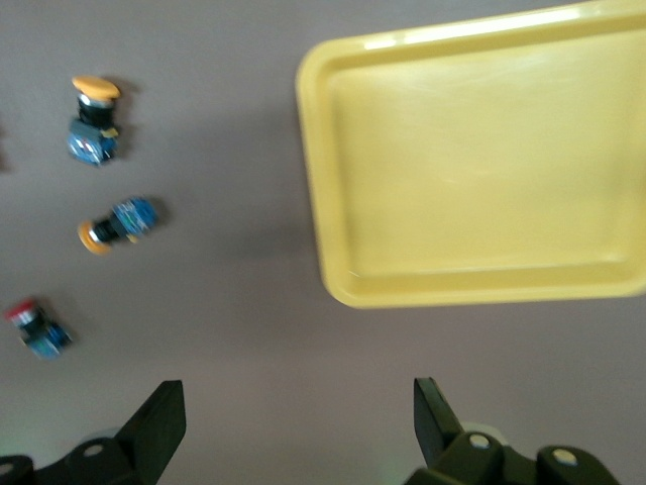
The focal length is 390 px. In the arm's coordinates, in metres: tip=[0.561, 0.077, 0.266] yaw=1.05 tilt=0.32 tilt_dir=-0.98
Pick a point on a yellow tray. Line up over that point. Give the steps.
Yellow tray: at (476, 149)
Where the gripper would land: (349, 201)
Error right in the image ~ 0.121 m
Error up in the image ~ 0.056 m
Image right, in the arm's axes = (cos(yaw), sin(yaw)) = (cos(1.05), sin(1.05)) = (0.498, 0.867)
Image up, in the arm's axes = (-sin(yaw), cos(yaw)) = (-0.867, 0.498)
Move = error right * image right + error up * image up = 0.121 * (0.498, 0.867) + 0.056 * (-0.867, 0.498) = (0.012, 0.133) m
Goal = tip + move = (0.561, 0.077) + (0.012, 0.133) = (0.573, 0.210) m
Length of the move = sqrt(0.012**2 + 0.133**2) = 0.134 m
Already lined up (within 0.02 m)? 0.134 >= 0.02, so no
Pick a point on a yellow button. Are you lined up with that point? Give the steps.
Yellow button: at (99, 90)
Where the gripper would land: (349, 201)
Error right in the image ~ -0.239 m
Error up in the image ~ 0.111 m
Image right, in the arm's axes = (cos(yaw), sin(yaw)) = (cos(1.05), sin(1.05)) = (0.498, 0.867)
Image up, in the arm's axes = (-sin(yaw), cos(yaw)) = (-0.867, 0.498)
Move = error right * image right + error up * image up = -0.239 * (0.498, 0.867) + 0.111 * (-0.867, 0.498) = (-0.215, -0.152) m
Goal = tip + move = (0.561, 0.077) + (-0.215, -0.152) = (0.346, -0.075) m
Length of the move = sqrt((-0.215)**2 + (-0.152)**2) = 0.263 m
Lined up (within 0.02 m)? 0.263 >= 0.02, so no
